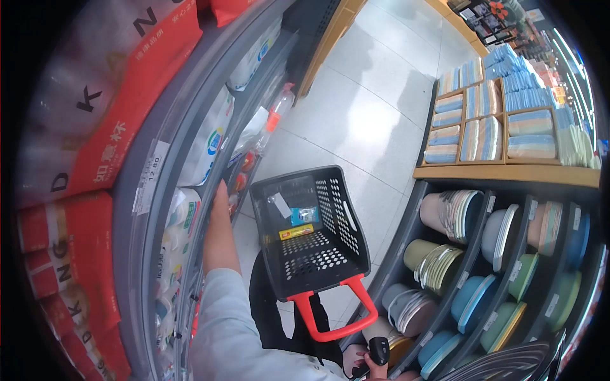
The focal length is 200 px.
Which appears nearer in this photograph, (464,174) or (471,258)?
(471,258)

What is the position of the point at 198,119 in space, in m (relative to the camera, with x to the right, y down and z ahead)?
(-0.160, -0.111, 0.221)

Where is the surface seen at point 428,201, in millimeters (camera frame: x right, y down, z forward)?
(854, 16, 1294)

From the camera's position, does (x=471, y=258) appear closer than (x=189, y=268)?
No

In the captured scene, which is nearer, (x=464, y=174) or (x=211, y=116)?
(x=211, y=116)

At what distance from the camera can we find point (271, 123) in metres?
0.94

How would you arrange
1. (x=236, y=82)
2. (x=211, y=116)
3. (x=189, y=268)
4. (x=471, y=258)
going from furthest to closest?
1. (x=471, y=258)
2. (x=189, y=268)
3. (x=236, y=82)
4. (x=211, y=116)

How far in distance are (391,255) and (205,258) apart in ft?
4.55

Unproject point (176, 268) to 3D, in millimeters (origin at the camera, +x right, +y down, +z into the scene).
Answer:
(-385, 194, 427)

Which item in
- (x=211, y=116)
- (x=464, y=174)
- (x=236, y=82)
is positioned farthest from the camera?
(x=464, y=174)

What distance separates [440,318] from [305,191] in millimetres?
1153

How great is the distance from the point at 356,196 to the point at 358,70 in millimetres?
1014

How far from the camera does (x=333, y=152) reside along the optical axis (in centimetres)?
133.1

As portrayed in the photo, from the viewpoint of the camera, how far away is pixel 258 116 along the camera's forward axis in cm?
50.3

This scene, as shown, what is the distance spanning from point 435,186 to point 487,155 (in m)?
0.51

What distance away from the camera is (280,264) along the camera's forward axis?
92.4 cm

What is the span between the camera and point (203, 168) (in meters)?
0.44

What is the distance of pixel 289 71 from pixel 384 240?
4.480ft

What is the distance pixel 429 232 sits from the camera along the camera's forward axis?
1.27 metres

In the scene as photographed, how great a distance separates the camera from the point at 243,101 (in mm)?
484

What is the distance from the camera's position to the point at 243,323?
0.24 m

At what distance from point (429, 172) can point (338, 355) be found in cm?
131.9

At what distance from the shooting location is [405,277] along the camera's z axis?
1332mm
